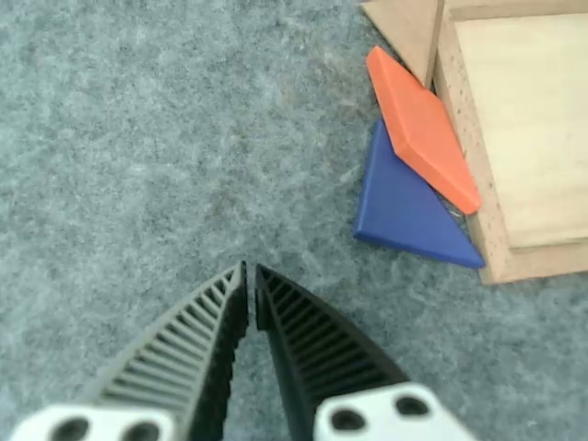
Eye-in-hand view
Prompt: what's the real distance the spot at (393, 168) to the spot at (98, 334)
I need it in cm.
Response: about 11.1 centimeters

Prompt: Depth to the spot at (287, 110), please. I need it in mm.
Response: about 151 millimeters

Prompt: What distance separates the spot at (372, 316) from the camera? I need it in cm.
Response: about 14.1 centimeters

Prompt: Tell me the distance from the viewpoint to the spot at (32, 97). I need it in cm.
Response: about 14.4 centimeters

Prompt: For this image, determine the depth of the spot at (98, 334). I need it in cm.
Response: about 13.1 centimeters

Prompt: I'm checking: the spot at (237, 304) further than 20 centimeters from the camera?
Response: no

